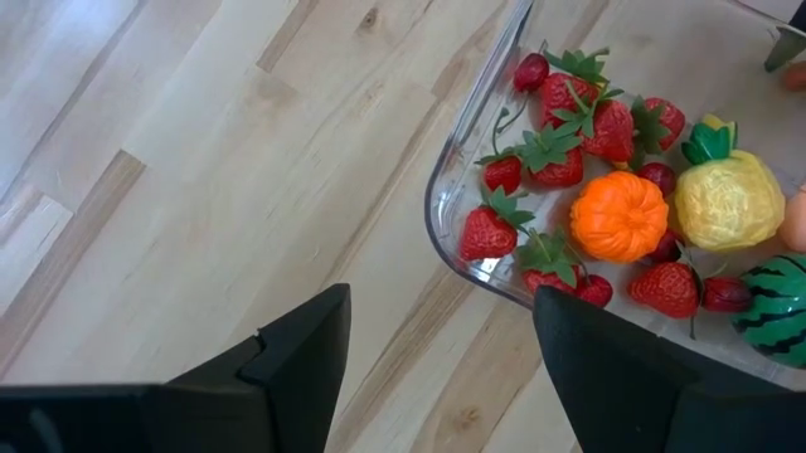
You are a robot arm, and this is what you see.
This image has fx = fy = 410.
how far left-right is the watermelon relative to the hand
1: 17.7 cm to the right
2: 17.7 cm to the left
1: 17.7 cm to the right

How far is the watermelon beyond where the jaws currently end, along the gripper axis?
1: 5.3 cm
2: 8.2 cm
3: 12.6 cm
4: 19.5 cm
2: 8.2 cm

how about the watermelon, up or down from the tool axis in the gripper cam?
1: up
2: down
2: down

